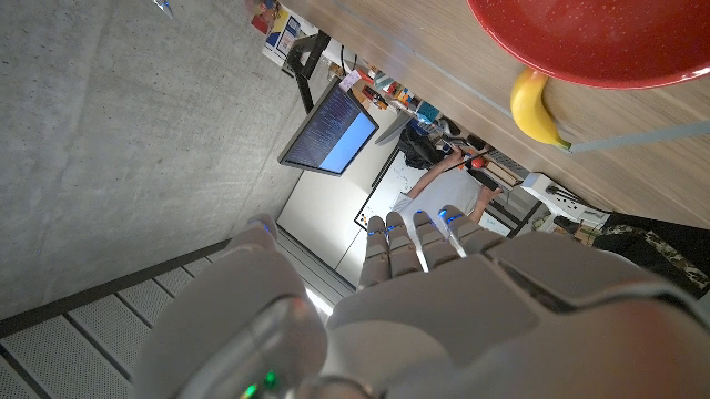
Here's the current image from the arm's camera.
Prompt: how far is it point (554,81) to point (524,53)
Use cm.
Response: Approximately 14.0 centimeters.

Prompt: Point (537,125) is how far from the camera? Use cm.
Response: Approximately 37.6 centimeters.

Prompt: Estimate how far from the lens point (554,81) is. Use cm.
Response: Approximately 31.3 centimeters.

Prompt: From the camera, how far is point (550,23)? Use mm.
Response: Approximately 203 millimeters.

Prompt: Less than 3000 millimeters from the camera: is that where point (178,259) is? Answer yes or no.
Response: Yes.

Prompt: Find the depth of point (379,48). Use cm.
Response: Approximately 61.5 centimeters.

